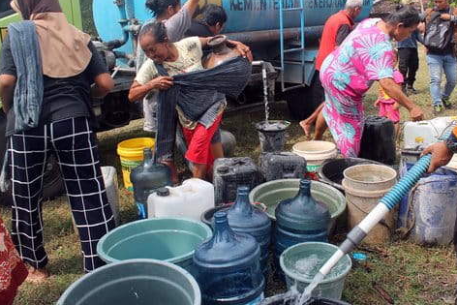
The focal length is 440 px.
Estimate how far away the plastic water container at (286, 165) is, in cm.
350.6
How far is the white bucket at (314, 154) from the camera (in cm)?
388.7
